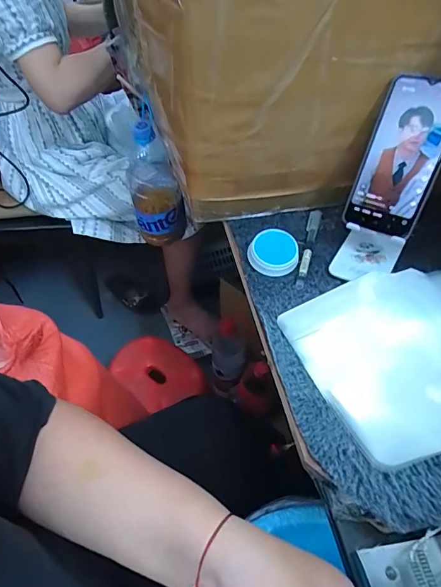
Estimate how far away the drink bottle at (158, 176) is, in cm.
75.3
